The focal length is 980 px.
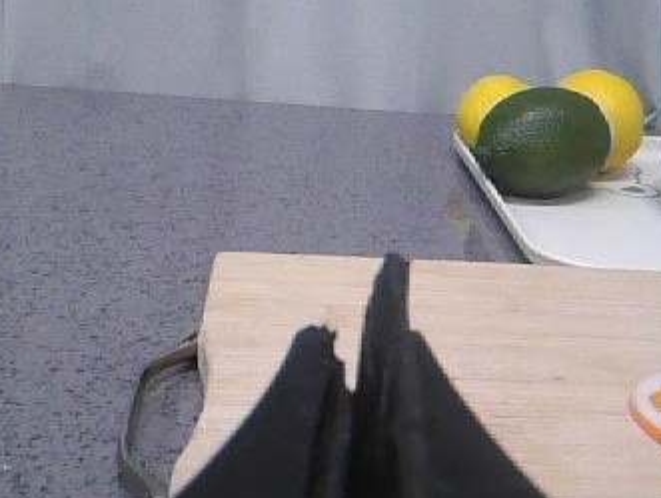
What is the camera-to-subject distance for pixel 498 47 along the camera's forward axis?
0.771 m

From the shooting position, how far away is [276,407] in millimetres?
97

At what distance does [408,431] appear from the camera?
3.54 inches

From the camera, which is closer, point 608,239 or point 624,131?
point 608,239

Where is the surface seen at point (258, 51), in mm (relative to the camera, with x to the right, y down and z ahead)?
(-56, -154, 758)

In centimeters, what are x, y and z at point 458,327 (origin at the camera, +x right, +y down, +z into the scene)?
(4.8, 2.9, 37.0)

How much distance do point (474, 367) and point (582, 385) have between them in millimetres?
37

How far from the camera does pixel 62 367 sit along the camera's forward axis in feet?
1.164

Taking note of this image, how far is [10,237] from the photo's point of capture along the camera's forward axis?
1.542 feet

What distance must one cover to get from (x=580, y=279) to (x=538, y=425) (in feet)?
0.428

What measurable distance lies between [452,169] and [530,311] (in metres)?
0.252

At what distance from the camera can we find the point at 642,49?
0.761m

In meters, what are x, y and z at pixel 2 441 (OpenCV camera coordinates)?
(-0.099, 0.058, 0.308)

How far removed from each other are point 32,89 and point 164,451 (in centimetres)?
52.0

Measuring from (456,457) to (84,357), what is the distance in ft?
0.966

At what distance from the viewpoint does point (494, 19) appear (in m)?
0.761

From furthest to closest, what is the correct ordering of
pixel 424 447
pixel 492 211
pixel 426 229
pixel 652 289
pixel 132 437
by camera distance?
pixel 492 211, pixel 426 229, pixel 652 289, pixel 132 437, pixel 424 447

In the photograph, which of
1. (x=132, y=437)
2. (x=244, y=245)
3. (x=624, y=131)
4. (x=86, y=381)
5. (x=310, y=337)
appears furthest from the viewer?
(x=624, y=131)

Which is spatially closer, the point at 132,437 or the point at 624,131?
the point at 132,437

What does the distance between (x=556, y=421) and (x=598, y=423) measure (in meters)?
0.013

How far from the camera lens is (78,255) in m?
0.454

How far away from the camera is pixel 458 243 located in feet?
1.645

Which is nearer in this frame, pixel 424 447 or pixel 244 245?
pixel 424 447
